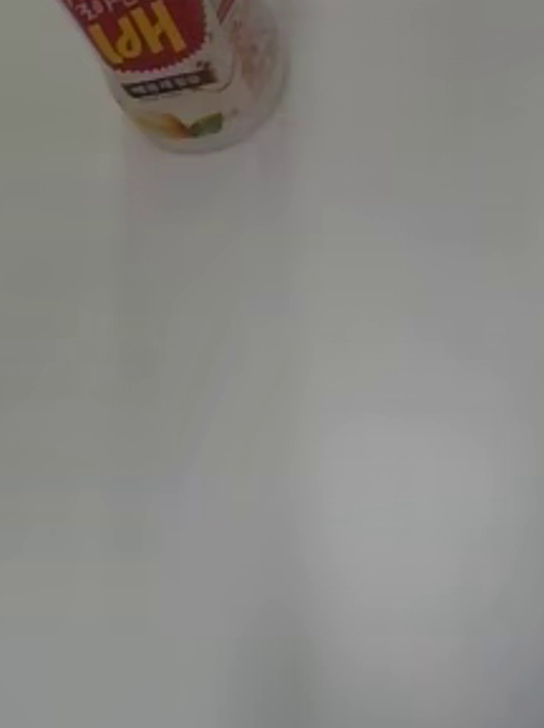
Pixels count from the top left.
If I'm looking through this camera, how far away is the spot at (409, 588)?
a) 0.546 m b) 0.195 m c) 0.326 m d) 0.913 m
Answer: c)
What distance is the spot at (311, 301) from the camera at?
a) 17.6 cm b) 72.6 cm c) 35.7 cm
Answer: c)
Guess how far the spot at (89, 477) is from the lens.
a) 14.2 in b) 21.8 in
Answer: a)
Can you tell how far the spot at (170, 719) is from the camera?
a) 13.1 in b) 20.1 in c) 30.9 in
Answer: a)
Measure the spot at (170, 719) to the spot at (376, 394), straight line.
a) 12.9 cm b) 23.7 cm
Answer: a)
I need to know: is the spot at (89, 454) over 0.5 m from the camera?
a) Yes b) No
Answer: b)
